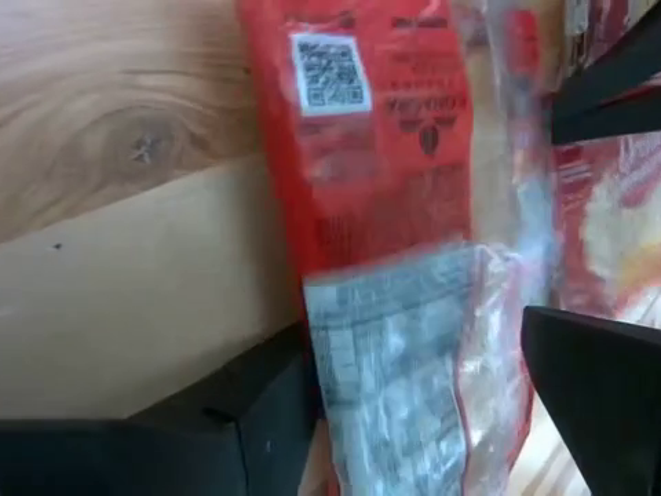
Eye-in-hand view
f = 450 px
[INFO] distance, fingertips to the popcorn bag at (382, 116): 5.2 cm
